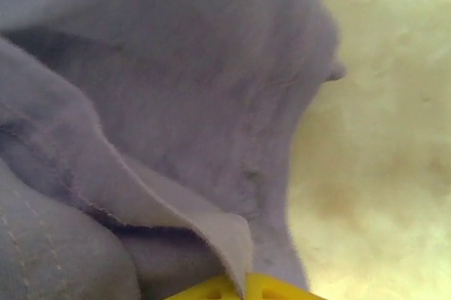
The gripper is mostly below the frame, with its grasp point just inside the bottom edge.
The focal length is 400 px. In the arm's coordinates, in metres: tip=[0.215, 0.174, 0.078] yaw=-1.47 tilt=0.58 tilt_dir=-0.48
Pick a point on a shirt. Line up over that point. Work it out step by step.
Shirt: at (64, 97)
Where the gripper would land: (176, 235)
Gap right in the image ≈ -0.041 m
Gap up in the image ≈ 0.050 m
Image right, in the arm's axes = (cos(yaw), sin(yaw)) = (cos(-1.47), sin(-1.47)) = (0.101, -0.995)
Image up, in the arm's axes = (-sin(yaw), cos(yaw)) = (0.995, 0.101)
Move = gap right · image right + gap up · image up = -0.041 · (0.101, -0.995) + 0.050 · (0.995, 0.101) = (0.046, 0.046) m
Goal = tip + move = (0.215, 0.174) + (0.046, 0.046) = (0.261, 0.220) m
Distance to move = √(0.046² + 0.046²) = 0.065 m
Lined up already (within 0.02 m)? 0.065 ≥ 0.02, so no
